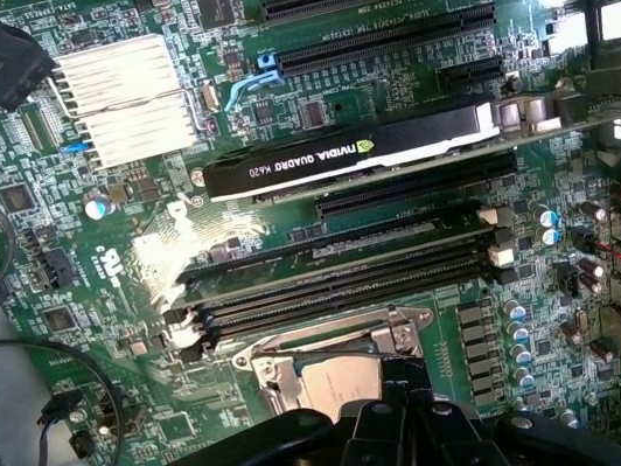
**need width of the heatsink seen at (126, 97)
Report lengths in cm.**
Approximately 5cm

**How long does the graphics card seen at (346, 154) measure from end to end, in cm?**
Approximately 9cm

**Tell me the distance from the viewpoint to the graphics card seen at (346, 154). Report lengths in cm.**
Approximately 13cm

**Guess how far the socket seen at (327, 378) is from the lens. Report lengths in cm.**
Approximately 23cm

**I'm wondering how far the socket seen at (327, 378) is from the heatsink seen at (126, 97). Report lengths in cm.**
Approximately 15cm

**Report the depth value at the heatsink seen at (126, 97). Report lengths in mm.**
Approximately 179mm

